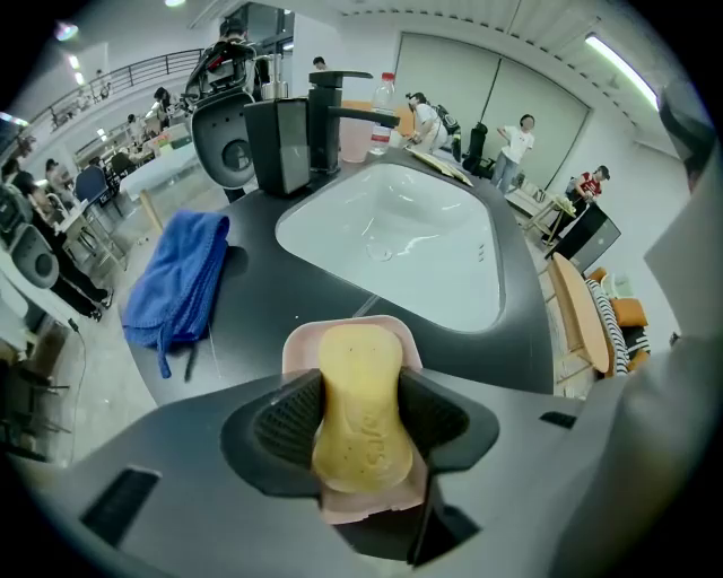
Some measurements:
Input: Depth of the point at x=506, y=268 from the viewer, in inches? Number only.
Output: 8.9
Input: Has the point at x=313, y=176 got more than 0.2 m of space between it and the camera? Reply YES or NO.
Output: YES
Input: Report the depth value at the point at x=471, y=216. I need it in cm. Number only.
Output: 31.6
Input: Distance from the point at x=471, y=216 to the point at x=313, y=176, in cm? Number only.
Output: 34.2
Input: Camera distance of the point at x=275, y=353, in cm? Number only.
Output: 13.1
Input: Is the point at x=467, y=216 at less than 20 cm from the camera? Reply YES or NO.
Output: NO
